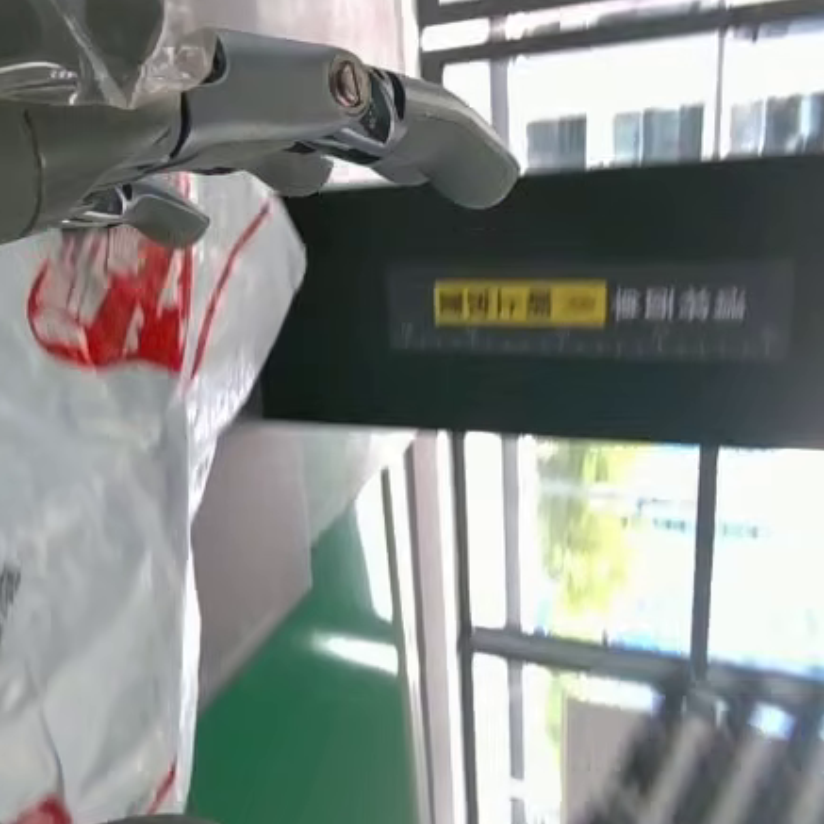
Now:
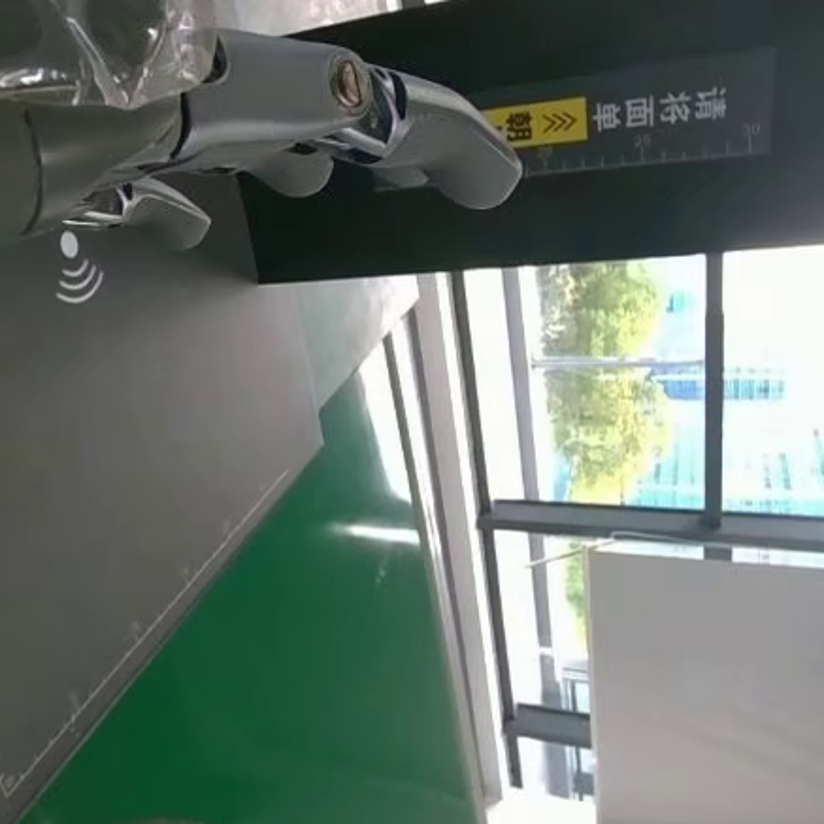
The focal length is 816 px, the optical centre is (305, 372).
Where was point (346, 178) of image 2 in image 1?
[360, 331]
